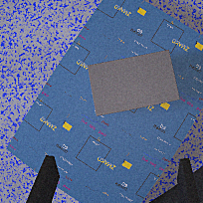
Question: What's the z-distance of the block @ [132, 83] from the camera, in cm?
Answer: Roughly 20.6 cm.

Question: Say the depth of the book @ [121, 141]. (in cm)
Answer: Somewhere near 24.1 cm.

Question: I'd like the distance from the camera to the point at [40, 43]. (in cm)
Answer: 27.3 cm or so.

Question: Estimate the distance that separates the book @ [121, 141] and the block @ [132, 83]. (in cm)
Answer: About 6.7 cm.

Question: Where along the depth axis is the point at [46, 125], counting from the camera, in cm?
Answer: I'd say 25.0 cm.

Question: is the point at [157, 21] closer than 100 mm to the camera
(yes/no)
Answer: no

